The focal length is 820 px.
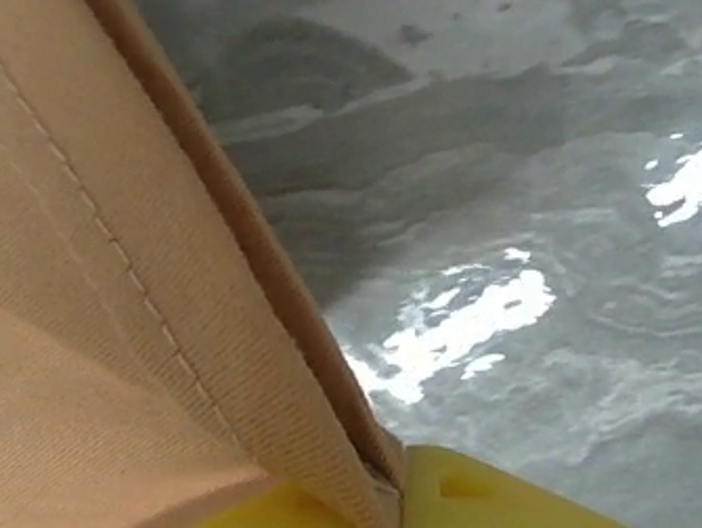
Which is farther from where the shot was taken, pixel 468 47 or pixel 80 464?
pixel 80 464

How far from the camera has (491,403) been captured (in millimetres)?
135

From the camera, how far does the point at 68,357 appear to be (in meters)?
0.12

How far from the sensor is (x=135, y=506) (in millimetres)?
133

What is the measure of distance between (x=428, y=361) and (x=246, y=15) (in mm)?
60

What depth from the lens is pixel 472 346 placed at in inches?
5.14

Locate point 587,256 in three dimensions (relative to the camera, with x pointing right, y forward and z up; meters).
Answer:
(0.036, 0.123, 0.001)

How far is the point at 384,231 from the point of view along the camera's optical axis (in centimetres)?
12.3

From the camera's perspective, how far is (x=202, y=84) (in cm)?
11.5

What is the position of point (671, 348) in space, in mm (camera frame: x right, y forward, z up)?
(51, 129, -13)

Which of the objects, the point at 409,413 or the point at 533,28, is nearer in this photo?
the point at 533,28

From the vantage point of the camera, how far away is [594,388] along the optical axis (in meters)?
0.13

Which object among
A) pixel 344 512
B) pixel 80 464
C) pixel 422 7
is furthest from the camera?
pixel 80 464

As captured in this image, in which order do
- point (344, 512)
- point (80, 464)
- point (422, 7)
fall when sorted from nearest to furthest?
point (344, 512) < point (422, 7) < point (80, 464)

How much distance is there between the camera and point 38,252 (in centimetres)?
11.6

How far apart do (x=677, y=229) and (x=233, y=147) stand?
0.07 m

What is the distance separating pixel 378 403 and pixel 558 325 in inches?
1.25

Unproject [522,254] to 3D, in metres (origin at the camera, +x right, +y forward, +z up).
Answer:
(0.026, 0.123, 0.002)

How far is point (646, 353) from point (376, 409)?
4.4 centimetres

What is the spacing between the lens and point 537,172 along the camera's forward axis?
11.8 cm

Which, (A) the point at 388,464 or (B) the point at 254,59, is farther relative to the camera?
(B) the point at 254,59

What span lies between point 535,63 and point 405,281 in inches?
1.50

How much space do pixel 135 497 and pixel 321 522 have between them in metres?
0.07
